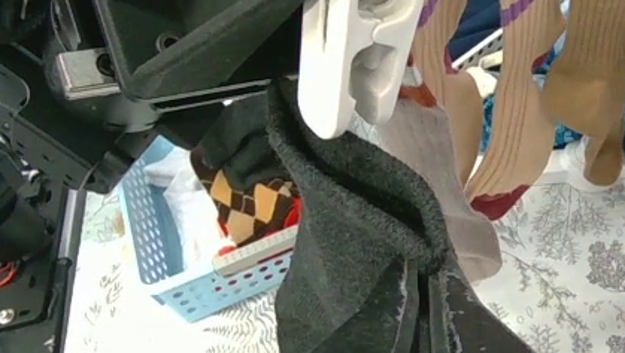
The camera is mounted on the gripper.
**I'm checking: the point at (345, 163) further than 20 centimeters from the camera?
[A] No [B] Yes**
A

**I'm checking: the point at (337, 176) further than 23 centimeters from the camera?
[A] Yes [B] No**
B

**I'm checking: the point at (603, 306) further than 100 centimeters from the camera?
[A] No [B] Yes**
A

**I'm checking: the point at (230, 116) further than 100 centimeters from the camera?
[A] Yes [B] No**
B

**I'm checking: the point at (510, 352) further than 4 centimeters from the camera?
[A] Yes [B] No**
A

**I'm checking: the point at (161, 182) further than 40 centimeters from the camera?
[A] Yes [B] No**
A

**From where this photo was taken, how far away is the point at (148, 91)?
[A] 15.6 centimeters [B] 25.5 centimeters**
A

